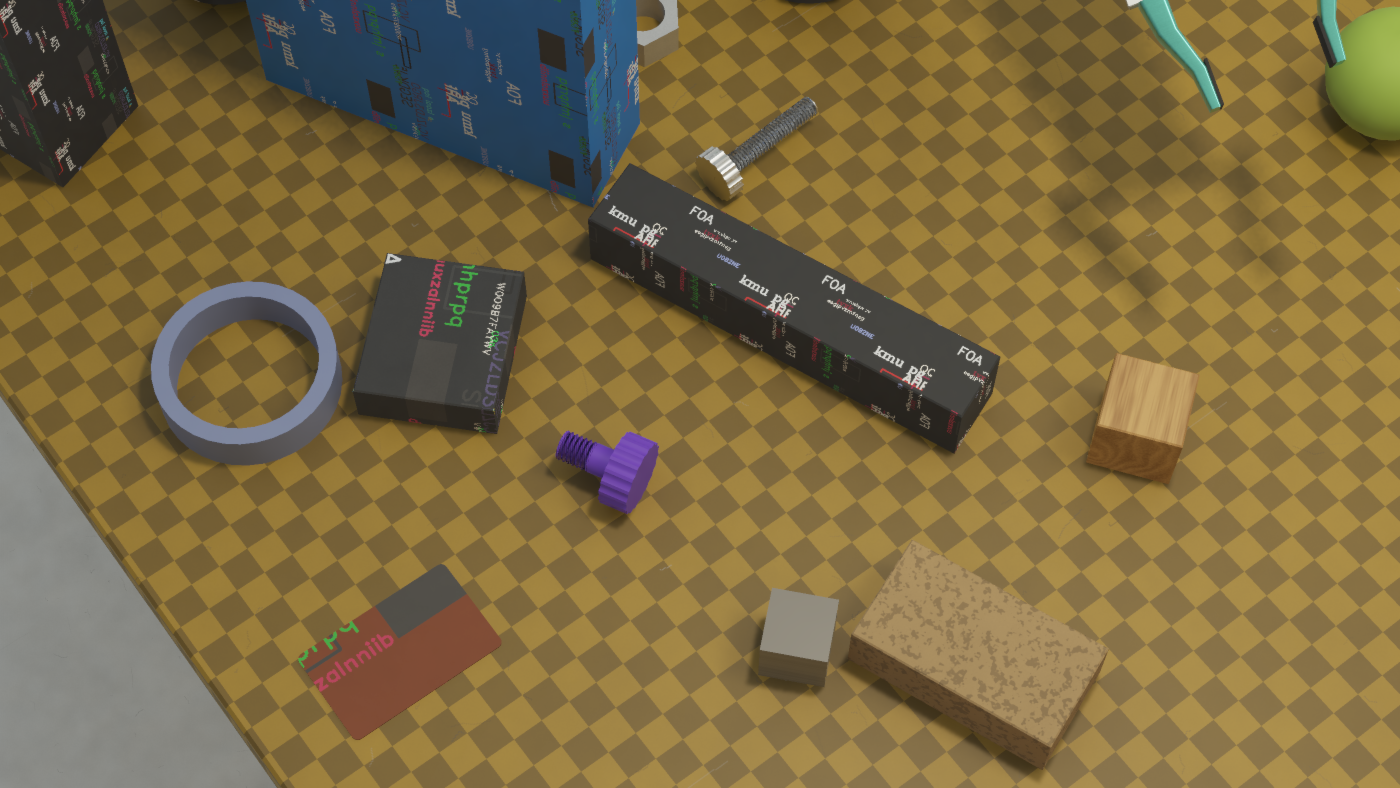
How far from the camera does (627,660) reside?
4.087 ft

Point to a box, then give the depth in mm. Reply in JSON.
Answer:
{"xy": [793, 307], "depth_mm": 1290}

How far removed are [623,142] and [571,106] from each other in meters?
0.09

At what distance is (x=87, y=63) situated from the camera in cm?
132.7

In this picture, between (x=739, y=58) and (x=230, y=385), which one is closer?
(x=230, y=385)

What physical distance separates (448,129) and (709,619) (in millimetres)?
306

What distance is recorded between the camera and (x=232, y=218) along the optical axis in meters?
1.36

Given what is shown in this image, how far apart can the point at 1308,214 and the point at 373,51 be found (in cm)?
50.3

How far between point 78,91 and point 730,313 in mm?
360

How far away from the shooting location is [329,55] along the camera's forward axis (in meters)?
1.35

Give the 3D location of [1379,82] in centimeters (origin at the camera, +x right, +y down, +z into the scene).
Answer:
(35.6, -16.3, 133.8)

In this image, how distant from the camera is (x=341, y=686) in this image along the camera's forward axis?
1238 mm

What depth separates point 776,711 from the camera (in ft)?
4.05

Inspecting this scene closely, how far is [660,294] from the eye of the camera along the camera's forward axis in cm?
133.8

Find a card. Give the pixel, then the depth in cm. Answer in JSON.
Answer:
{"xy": [399, 651], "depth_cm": 124.7}

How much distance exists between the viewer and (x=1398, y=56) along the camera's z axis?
133.6 cm

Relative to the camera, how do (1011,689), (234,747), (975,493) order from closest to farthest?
(1011,689)
(975,493)
(234,747)

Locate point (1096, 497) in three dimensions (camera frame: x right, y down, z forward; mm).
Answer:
(200, 52, 1288)

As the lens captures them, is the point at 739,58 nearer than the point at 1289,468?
No
